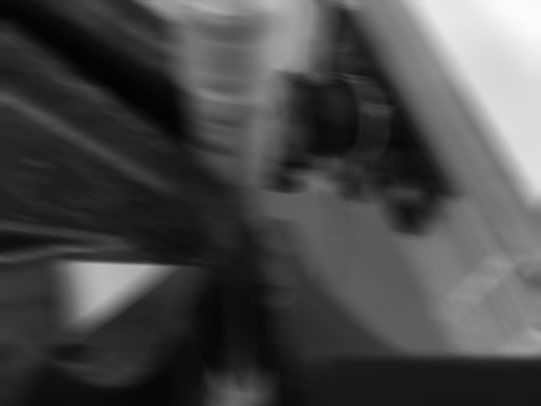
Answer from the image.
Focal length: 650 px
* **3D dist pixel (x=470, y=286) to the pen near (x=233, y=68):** 42 cm.
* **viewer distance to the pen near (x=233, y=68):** 6 cm.
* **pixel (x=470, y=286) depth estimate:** 45 cm.
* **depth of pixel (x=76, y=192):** 8 cm.
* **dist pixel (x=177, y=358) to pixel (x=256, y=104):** 3 cm.
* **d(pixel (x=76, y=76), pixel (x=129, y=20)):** 1 cm.
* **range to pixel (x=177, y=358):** 8 cm.
